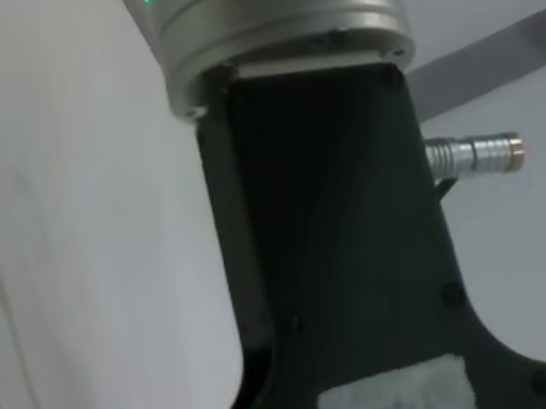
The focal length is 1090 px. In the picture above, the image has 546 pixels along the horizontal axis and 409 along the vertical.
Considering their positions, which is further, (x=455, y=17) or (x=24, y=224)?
(x=455, y=17)

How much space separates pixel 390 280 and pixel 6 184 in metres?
0.17

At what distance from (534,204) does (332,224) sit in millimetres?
901

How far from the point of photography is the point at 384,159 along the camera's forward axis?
8.72 inches

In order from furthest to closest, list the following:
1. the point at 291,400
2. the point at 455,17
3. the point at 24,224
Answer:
the point at 455,17 > the point at 24,224 > the point at 291,400

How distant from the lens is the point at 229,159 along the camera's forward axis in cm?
21.9

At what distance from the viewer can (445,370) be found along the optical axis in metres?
0.21

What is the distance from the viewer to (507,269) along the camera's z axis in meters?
1.06

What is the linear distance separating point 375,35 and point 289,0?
20 mm

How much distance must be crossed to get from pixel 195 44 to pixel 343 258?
0.05 meters

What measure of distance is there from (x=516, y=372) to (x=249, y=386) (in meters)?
0.05

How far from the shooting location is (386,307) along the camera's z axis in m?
0.21

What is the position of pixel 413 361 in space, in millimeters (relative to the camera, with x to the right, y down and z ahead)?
(26, 29, 208)

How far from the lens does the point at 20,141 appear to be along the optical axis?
0.38m

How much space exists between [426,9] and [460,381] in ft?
2.86

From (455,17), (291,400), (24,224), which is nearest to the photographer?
(291,400)

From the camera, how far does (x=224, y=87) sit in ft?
0.74

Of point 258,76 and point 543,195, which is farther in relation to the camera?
point 543,195

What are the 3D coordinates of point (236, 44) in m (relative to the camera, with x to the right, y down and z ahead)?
(-0.007, -0.032, 0.218)

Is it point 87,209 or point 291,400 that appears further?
point 87,209

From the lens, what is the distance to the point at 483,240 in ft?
3.54

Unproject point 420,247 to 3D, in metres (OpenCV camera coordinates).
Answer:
(0.029, 0.008, 0.216)

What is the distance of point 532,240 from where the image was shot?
3.500 feet
